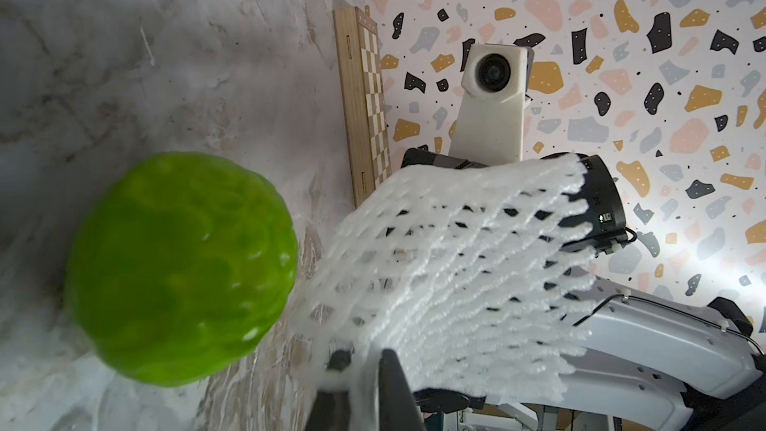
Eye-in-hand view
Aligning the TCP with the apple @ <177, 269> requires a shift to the left.
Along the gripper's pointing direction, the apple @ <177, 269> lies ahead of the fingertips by 0.017 m.
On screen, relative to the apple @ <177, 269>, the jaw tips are lower.
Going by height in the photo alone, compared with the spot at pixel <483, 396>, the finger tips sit higher.
